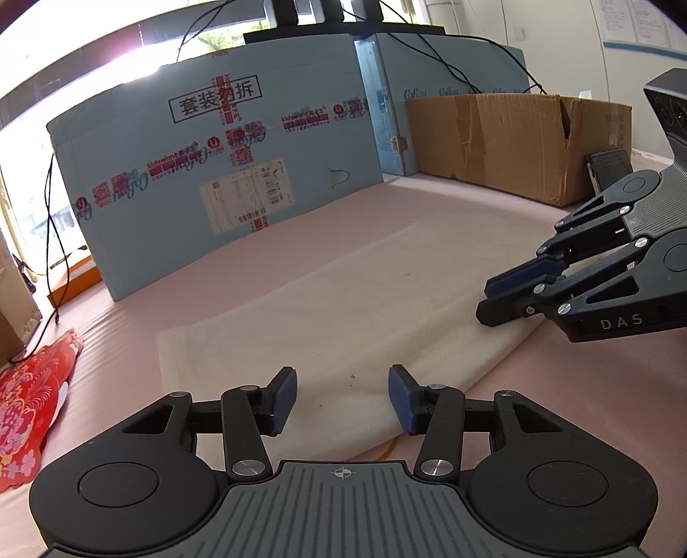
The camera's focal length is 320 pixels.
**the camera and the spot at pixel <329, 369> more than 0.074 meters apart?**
yes

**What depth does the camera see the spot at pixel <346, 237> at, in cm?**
36 centimeters or so.

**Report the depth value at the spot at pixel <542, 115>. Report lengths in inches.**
Depth: 11 inches.

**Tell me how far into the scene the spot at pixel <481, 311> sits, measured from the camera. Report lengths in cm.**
Roughly 18 centimeters from the viewpoint.

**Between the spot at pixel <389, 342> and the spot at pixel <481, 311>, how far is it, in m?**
0.06 meters or so.

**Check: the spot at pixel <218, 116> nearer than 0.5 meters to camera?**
yes

